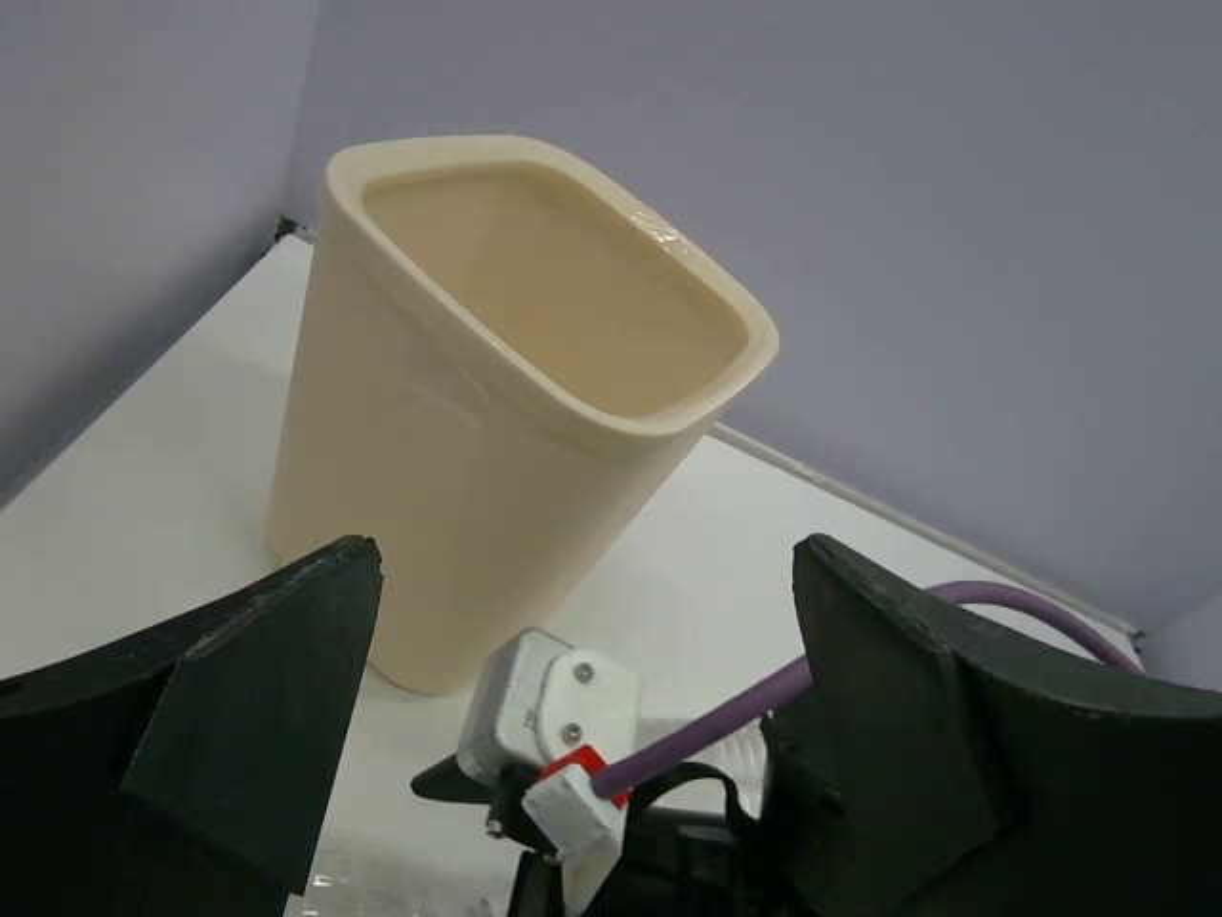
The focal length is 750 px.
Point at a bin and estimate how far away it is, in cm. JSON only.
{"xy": [520, 402], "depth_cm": 28.8}
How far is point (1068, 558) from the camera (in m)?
0.926
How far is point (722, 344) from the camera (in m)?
0.429
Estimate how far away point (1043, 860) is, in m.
0.068
